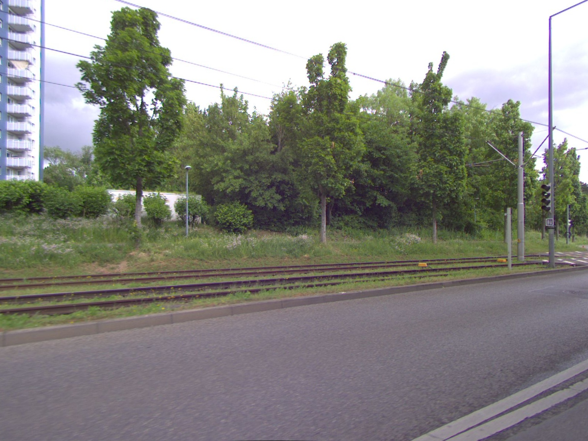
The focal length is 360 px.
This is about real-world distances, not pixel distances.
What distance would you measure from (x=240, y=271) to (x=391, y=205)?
17537 mm

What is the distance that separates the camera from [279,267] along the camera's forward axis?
13696mm

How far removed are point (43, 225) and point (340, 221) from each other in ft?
62.9

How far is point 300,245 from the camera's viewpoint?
1854cm

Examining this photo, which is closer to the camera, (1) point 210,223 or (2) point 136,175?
(2) point 136,175

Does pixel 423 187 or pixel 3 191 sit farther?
pixel 423 187

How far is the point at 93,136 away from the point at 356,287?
485 inches

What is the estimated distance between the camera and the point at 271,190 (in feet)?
73.5

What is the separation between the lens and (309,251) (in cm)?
1816

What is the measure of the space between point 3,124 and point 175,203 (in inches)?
2097

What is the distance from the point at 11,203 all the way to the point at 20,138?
53834mm

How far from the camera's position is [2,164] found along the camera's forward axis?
179ft

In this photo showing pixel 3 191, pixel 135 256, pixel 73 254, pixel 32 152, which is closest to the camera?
pixel 73 254

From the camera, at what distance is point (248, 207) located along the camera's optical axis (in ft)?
77.1

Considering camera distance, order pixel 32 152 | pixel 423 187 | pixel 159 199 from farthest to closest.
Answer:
pixel 32 152, pixel 423 187, pixel 159 199

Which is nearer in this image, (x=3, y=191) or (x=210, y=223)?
(x=3, y=191)

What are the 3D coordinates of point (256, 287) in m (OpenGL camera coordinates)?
(-0.95, -1.64, -9.12)

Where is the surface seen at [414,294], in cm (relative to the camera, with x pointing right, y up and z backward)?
(257, -152, -791)

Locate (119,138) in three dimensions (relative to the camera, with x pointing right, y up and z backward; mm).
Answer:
(-6547, 2960, -13289)

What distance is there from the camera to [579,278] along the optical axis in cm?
1132

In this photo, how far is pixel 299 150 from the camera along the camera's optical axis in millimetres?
19418

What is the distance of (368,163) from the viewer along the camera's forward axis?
28.0 metres

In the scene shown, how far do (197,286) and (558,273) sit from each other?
38.4 ft
